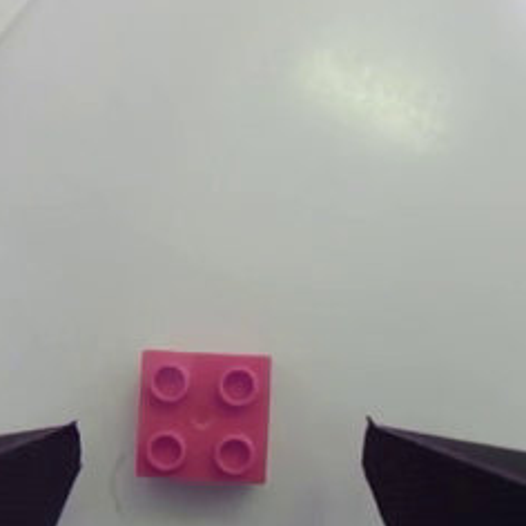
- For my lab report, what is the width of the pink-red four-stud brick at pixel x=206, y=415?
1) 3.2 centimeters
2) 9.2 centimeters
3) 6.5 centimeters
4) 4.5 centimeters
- 1) 3.2 centimeters
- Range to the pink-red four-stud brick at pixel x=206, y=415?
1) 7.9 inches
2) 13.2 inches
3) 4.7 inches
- 3) 4.7 inches
